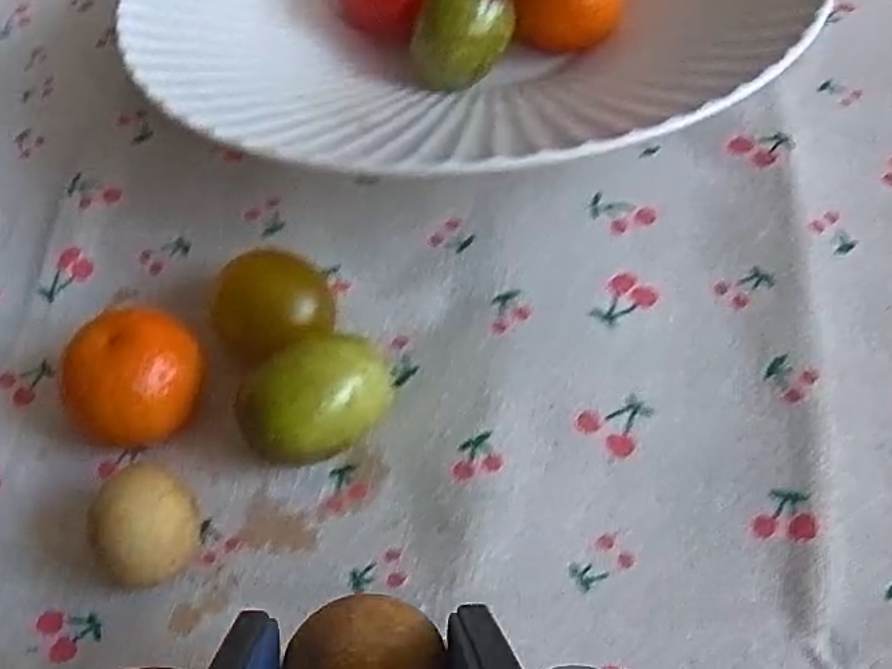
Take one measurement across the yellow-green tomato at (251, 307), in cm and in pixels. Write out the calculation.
Real size ~ 2.9 cm
Edges: (212, 324), (323, 277)
Size in pixels = sqrt((323 - 212)**2 + (324 - 277)**2) = 121 px
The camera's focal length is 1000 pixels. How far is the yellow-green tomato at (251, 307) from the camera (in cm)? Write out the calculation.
Distance = focal length * real size / size in pixels = 1000 * 2.9 / 121 = 24.0 cm
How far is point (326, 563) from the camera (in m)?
0.214
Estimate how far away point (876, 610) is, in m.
0.181
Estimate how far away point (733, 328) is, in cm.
22.9
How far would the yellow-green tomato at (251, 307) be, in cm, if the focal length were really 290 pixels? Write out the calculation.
Distance = focal length * real size / size in pixels = 290 * 2.9 / 121 = 7.0 cm
